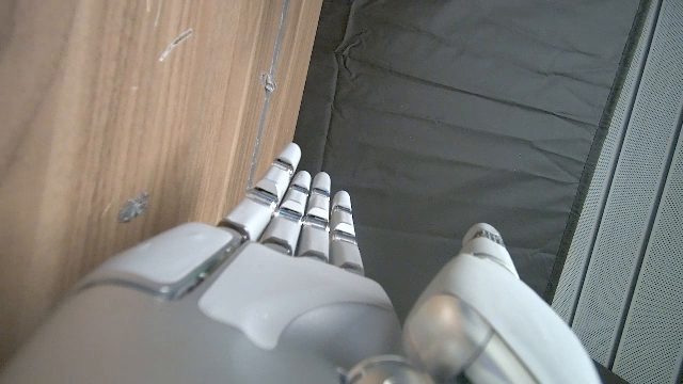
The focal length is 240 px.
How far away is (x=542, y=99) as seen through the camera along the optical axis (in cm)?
66.1

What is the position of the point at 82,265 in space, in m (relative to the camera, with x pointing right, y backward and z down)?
(-0.141, -0.127, 0.032)

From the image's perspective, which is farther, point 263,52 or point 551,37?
point 551,37

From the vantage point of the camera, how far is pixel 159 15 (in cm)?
14.0

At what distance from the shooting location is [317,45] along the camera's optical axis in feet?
1.965

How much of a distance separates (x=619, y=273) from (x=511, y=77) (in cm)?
112.8

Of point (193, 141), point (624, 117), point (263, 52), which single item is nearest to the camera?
point (193, 141)

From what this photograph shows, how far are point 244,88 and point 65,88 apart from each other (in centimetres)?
19.0

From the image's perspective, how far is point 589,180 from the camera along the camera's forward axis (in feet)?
2.295

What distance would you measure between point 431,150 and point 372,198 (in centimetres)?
20.2

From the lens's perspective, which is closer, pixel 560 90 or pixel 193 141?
pixel 193 141

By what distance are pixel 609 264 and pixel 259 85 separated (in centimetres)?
166.2

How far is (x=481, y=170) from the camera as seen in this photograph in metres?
0.669

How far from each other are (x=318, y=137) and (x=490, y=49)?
509 mm

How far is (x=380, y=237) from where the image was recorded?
669 mm

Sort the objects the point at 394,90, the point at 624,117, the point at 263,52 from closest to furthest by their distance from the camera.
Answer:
the point at 263,52 < the point at 394,90 < the point at 624,117

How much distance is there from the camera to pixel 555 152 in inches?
26.82

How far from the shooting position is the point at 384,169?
648 mm

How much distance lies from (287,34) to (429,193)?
1.609 ft

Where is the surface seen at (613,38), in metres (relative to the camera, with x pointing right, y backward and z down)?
(0.738, -0.655, -0.412)

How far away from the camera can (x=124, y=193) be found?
0.143m

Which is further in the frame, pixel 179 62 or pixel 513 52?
pixel 513 52

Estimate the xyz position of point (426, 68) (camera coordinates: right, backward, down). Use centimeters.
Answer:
(21.4, -62.8, -32.2)
